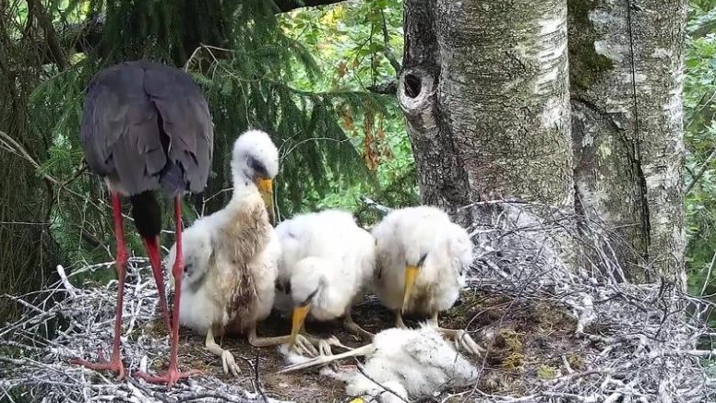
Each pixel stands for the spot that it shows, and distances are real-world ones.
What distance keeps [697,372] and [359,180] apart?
7.29 feet

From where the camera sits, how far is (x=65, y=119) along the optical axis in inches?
149

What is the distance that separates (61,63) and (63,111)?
41cm

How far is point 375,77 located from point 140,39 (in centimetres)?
200

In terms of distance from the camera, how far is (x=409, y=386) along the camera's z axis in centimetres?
308

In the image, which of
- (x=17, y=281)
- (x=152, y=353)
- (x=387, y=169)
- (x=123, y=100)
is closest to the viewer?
(x=123, y=100)

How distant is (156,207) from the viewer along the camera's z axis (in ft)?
9.41

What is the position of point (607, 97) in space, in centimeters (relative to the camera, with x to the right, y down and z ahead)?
(108, -45, 393)

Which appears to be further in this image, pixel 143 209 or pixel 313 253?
pixel 313 253

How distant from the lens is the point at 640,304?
316 centimetres

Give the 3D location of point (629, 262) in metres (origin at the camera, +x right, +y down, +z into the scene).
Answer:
(1.15, 0.26, 3.83)

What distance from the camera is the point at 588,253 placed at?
3937 millimetres

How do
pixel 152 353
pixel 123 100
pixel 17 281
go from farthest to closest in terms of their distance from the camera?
pixel 17 281, pixel 152 353, pixel 123 100

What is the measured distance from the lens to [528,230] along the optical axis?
351cm

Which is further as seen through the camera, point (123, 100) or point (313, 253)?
point (313, 253)

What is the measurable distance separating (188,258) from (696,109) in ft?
16.0

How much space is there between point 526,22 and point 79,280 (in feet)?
7.29

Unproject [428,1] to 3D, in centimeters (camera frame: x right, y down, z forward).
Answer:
(29, -83, 370)

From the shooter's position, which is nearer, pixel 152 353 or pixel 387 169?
pixel 152 353

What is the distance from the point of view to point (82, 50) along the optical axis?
4719 millimetres

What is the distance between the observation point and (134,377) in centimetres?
290

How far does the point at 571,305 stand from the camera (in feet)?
10.9

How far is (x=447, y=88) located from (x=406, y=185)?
159 cm
